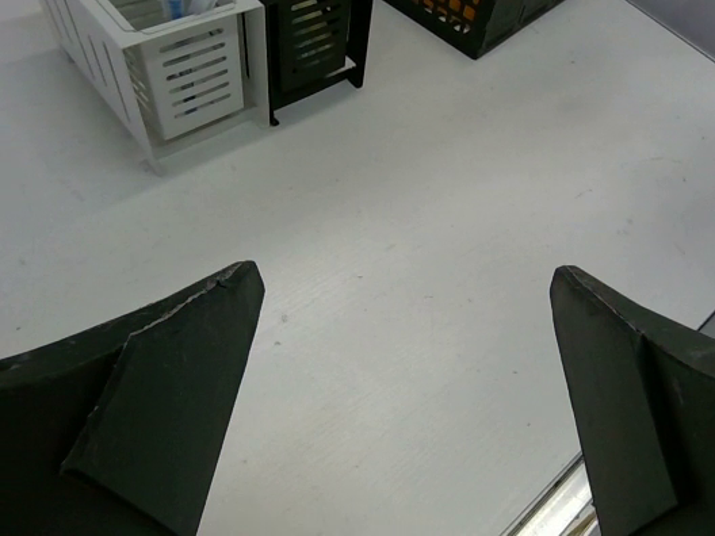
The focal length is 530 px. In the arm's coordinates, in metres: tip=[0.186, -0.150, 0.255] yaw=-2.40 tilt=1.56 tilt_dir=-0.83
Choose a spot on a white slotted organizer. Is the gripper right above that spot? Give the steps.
White slotted organizer: at (176, 79)
Spot straight below the gripper: (343, 477)
Error right in the image ≈ -0.158 m
Error up in the image ≈ 0.246 m
Image right, in the arm's axes = (cos(yaw), sin(yaw)) = (cos(-2.40), sin(-2.40)) = (-0.737, -0.675)
Image up, in the arm's axes = (-sin(yaw), cos(yaw)) = (0.675, -0.737)
Move = error right * image right + error up * image up = -0.158 * (-0.737, -0.675) + 0.246 * (0.675, -0.737) = (0.282, -0.075) m
New position = tip + move = (0.186, -0.150) + (0.282, -0.075) = (0.468, -0.225) m
Length of the move = sqrt(0.282^2 + (-0.075)^2) = 0.292 m
Lined up (within 0.02 m)? 0.292 >= 0.02, so no
